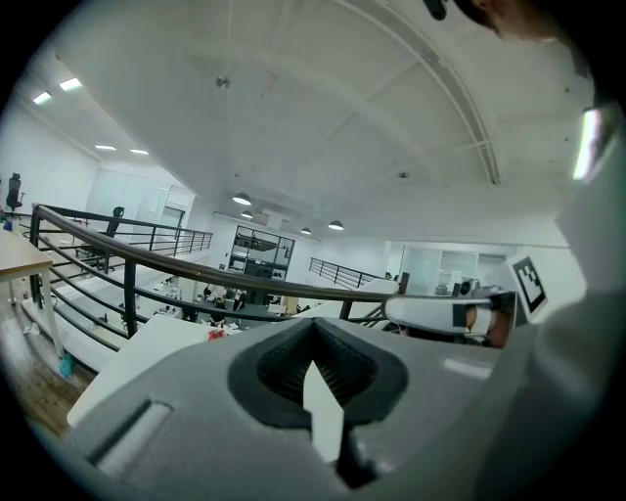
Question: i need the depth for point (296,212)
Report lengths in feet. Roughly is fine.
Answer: Roughly 23 feet

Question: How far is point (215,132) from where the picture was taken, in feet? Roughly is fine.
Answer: Roughly 8 feet

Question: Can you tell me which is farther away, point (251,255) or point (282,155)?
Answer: Point (251,255)

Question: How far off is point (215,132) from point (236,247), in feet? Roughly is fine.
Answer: Roughly 17 feet

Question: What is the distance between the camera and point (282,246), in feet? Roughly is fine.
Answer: Roughly 24 feet

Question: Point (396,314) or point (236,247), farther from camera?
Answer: Point (236,247)

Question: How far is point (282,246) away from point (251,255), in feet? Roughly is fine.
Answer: Roughly 5 feet

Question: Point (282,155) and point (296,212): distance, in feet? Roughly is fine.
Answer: Roughly 12 feet

